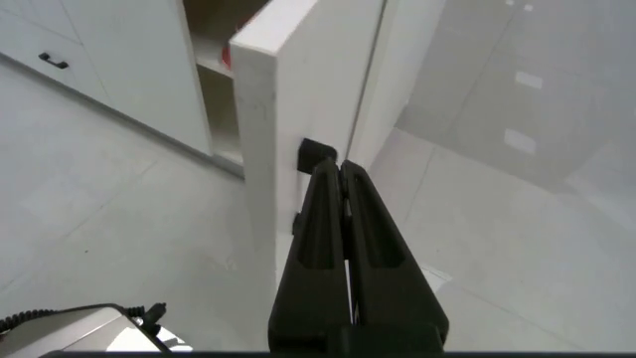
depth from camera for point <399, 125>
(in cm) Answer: 121.2
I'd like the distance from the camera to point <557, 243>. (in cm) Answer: 89.7
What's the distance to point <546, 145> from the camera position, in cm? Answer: 100.8
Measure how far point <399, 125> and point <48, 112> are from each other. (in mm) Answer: 1221
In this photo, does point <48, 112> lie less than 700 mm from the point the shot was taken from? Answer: no
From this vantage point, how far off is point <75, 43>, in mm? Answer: 879
